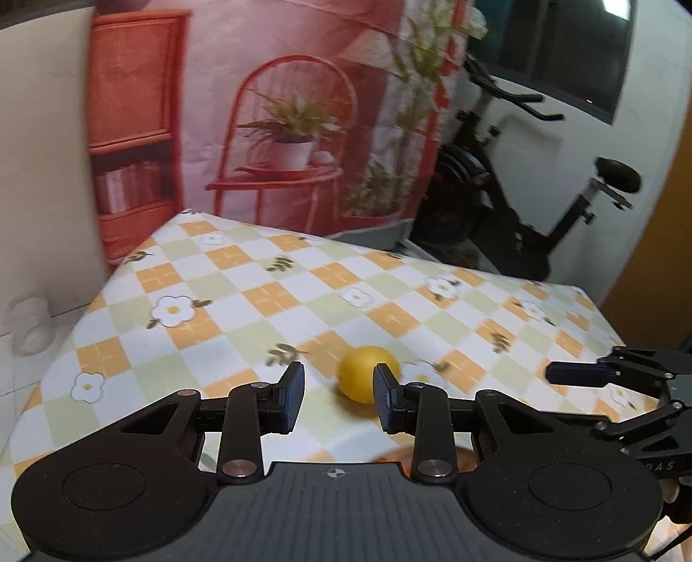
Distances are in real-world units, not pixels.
need distance pixel (x=223, y=88) to pixel (x=216, y=142)
=> About 13.6cm
Determine whether the exercise bike located at (x=515, y=243) is positioned at a distance of less than 200cm from the camera.
=> Yes
I want to know how far pixel (x=344, y=330) is from the camera.
=> About 38.6cm
Estimate the camera's range to the table located at (x=264, y=302).
=> About 39.5cm
